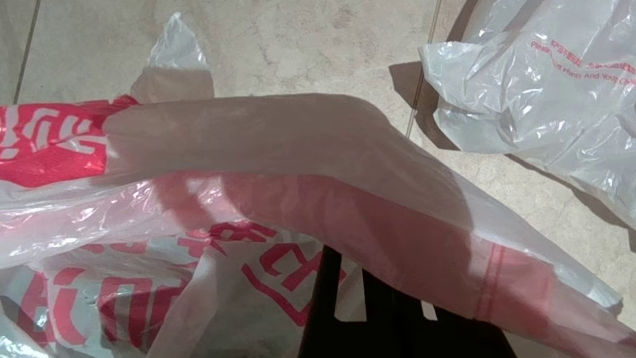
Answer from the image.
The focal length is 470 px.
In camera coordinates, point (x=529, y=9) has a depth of 28.4 cm.
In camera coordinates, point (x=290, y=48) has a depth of 37.5 cm.
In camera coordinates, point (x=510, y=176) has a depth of 37.3 cm.
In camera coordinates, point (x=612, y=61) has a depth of 27.9 cm.
